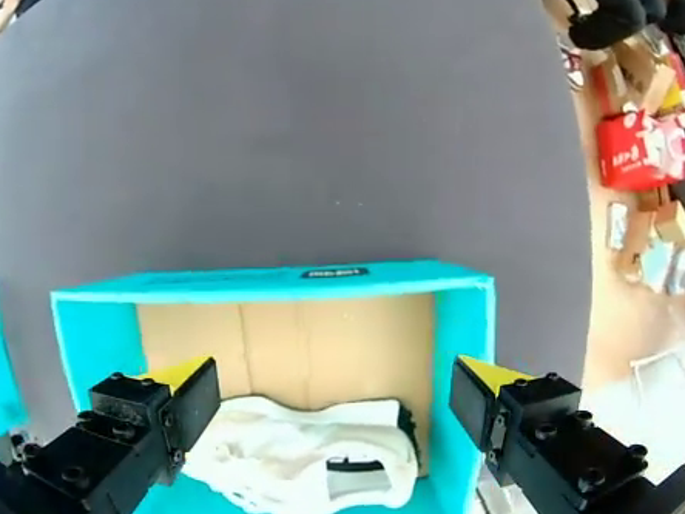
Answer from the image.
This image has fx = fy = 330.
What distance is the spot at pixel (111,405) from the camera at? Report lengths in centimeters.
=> Approximately 6.3 centimeters.
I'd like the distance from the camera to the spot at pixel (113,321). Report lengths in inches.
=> Approximately 11.7 inches.
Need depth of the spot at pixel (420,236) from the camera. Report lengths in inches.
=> Approximately 13.6 inches.
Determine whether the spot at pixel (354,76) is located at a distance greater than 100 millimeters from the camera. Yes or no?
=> Yes.
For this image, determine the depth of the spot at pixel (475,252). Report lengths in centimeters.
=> Approximately 34.5 centimeters.
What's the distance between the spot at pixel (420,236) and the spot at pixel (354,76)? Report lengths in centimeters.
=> Approximately 19.8 centimeters.
